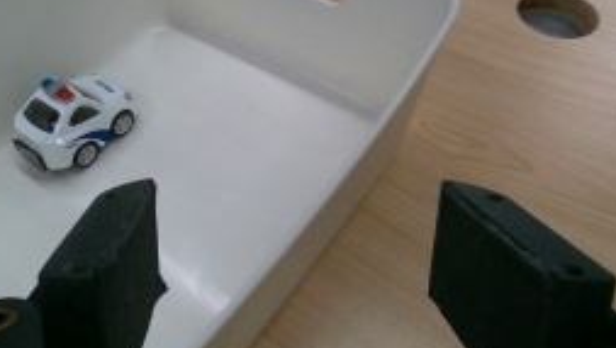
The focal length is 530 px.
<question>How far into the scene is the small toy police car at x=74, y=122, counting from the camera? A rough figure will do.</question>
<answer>roughly 26 cm</answer>
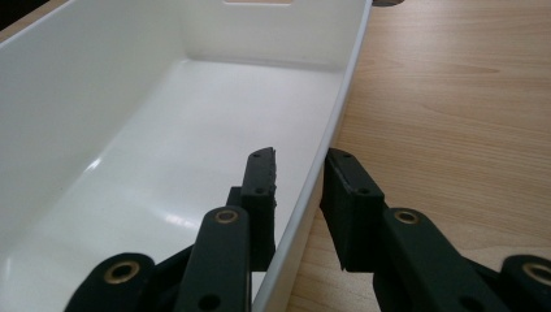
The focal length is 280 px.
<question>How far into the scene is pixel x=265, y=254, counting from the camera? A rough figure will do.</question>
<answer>roughly 8 cm</answer>
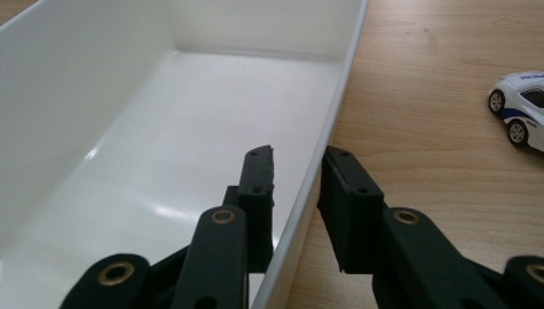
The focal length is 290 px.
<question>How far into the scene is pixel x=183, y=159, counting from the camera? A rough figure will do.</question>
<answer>roughly 21 cm</answer>
